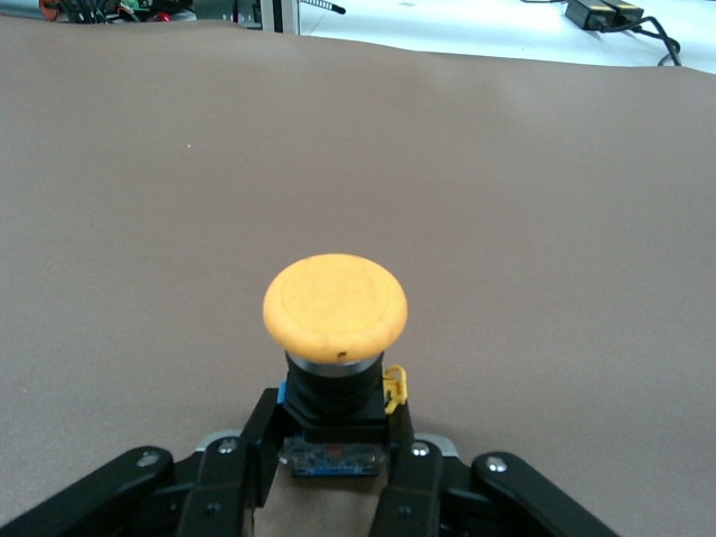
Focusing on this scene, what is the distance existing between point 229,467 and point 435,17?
2.414 feet

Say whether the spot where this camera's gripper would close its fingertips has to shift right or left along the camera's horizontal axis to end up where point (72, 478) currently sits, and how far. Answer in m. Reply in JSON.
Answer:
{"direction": "left", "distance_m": 0.090}

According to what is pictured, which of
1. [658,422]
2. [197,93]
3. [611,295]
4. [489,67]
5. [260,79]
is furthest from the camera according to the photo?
[489,67]

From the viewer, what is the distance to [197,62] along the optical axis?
0.46 m

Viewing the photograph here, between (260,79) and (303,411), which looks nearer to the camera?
(303,411)

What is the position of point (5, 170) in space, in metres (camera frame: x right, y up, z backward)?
(-0.239, 0.069, -0.289)

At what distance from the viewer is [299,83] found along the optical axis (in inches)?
16.84

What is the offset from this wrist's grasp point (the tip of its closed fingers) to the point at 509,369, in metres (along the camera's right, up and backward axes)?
(0.076, 0.019, -0.029)

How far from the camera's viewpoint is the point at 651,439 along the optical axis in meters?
0.17

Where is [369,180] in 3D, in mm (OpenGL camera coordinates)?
(6, 65, -304)

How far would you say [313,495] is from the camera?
150mm

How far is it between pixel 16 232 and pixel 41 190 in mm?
44

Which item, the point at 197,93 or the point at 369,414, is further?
the point at 197,93

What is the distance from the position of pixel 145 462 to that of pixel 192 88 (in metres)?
0.38

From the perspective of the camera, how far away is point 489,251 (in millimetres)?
254

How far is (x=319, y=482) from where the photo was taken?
154mm

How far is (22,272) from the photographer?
0.22m

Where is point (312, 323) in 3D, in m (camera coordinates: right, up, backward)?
(-0.012, -0.012, -0.104)

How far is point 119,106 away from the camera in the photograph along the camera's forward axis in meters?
0.37

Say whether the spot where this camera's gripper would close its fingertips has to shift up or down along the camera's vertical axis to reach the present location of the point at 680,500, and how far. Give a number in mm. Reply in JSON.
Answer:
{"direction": "down", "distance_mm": 20}

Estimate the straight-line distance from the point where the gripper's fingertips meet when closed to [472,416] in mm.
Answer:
57

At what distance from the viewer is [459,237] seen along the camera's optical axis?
0.26 metres

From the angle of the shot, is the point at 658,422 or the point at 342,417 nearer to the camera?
the point at 342,417

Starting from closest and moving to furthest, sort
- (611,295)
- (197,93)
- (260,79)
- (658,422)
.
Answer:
(658,422) → (611,295) → (197,93) → (260,79)

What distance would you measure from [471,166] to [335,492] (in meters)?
0.25

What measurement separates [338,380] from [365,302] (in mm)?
24

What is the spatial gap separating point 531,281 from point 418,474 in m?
0.16
